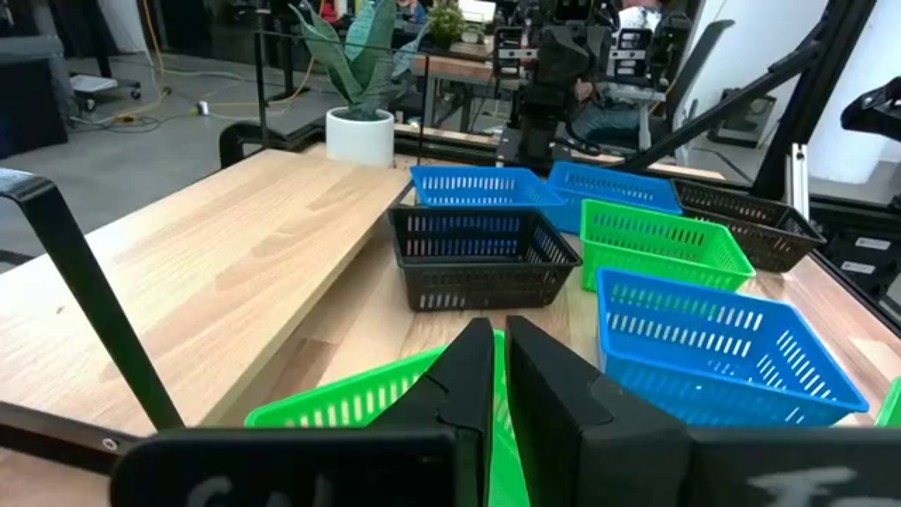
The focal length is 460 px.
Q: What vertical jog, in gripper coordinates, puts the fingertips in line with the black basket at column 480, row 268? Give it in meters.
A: Down by 0.080 m.
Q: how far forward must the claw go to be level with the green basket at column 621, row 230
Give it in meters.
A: 0.389 m.
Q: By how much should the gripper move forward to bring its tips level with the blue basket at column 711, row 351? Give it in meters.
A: 0.234 m.
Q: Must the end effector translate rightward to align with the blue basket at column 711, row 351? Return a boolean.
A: True
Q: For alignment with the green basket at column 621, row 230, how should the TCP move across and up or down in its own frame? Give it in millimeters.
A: Right by 173 mm and down by 88 mm.
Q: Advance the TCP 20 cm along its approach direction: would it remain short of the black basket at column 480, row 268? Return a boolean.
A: True
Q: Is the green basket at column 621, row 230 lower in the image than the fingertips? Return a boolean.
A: False.
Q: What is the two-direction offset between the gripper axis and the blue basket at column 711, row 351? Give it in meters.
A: Right by 0.204 m and down by 0.148 m.
